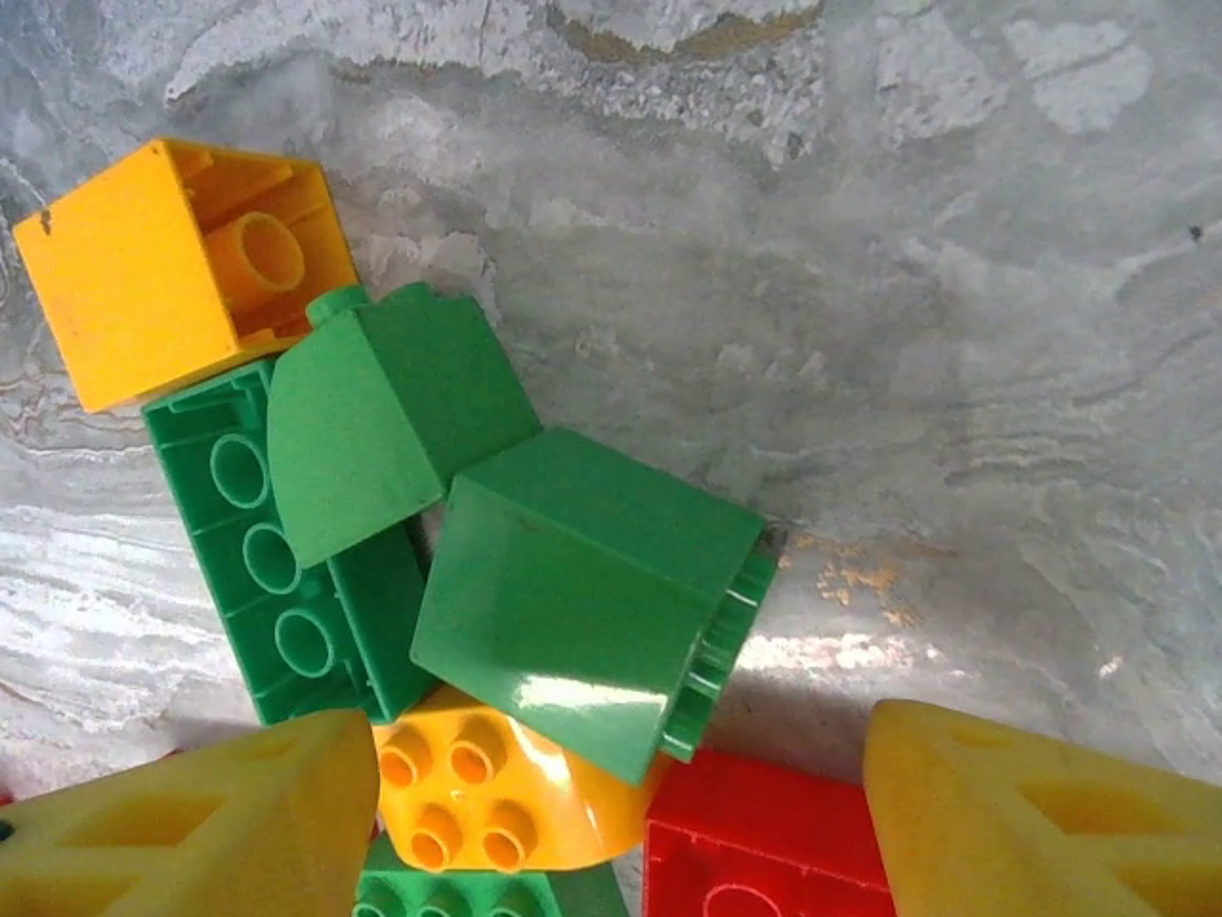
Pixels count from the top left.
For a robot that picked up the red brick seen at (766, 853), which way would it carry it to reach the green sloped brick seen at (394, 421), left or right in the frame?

left

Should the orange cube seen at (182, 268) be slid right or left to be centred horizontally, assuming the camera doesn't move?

right

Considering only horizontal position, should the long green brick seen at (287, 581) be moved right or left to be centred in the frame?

right

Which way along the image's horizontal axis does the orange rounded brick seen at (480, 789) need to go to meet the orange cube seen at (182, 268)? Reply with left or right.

left

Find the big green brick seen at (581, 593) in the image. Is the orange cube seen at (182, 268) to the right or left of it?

left

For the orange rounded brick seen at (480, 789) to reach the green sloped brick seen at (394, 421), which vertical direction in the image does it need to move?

up

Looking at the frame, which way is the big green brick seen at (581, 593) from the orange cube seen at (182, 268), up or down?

down

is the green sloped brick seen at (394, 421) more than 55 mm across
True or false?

false

